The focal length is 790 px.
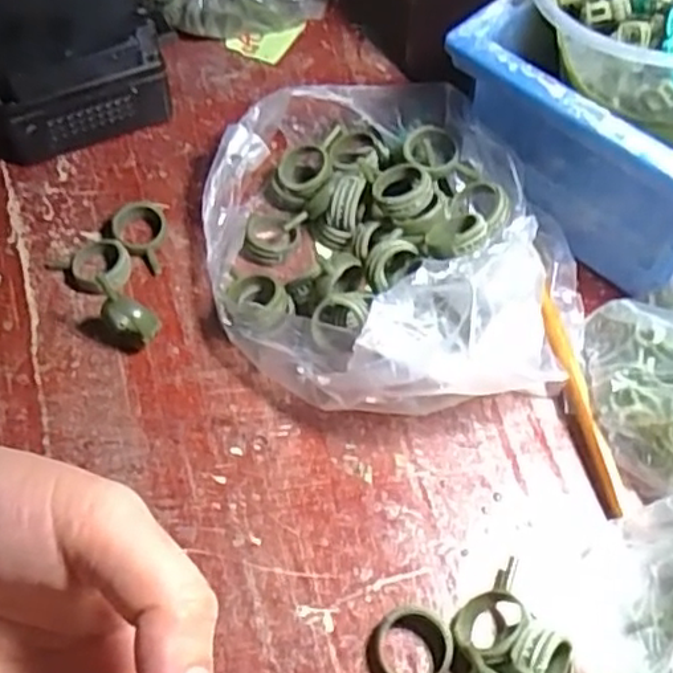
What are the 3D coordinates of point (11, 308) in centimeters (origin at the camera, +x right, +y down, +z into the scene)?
(-13.4, -1.2, 32.0)

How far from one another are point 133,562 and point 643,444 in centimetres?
17.5

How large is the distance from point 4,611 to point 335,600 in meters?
0.102

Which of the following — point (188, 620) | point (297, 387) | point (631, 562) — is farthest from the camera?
point (297, 387)

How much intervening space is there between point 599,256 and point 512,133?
6.1cm

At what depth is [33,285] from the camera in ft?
1.072

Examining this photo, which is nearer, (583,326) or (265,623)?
(265,623)

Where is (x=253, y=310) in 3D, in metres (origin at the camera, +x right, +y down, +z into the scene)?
(-0.031, -0.010, 0.295)

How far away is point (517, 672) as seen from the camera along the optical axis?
0.747ft

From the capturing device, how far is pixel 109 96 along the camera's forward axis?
34.9cm

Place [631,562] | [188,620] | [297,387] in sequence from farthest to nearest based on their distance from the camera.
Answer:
[297,387]
[631,562]
[188,620]

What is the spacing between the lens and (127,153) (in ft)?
1.200

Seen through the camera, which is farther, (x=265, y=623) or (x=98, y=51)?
(x=98, y=51)

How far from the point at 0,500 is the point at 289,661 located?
0.350 feet

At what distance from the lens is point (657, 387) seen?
26.9 cm

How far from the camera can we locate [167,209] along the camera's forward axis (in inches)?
13.69

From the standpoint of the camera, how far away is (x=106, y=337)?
1.025 ft

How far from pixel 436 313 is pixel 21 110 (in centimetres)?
20.5

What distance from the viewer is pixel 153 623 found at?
18.3cm

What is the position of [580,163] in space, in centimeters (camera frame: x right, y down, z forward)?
(9.0, -6.4, 29.0)

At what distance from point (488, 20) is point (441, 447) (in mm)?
160

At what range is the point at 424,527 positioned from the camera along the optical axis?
27.4 centimetres

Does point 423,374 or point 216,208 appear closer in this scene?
point 423,374
